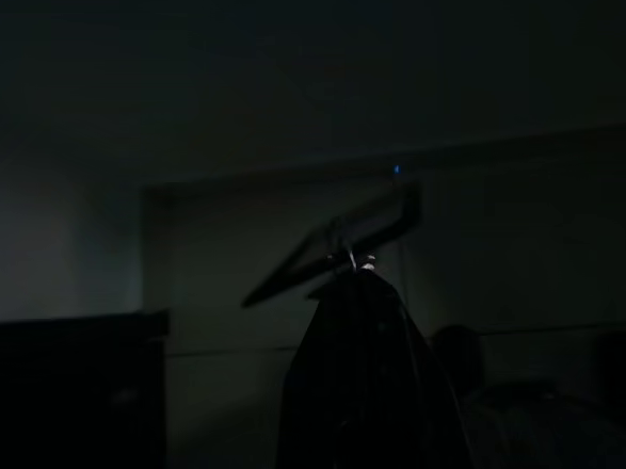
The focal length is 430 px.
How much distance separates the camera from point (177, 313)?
0.739m

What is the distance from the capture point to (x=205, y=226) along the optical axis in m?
0.753

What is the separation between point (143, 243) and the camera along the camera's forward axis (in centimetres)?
68.9

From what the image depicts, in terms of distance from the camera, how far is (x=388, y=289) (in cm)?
9.1

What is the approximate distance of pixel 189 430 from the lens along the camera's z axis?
73.5cm
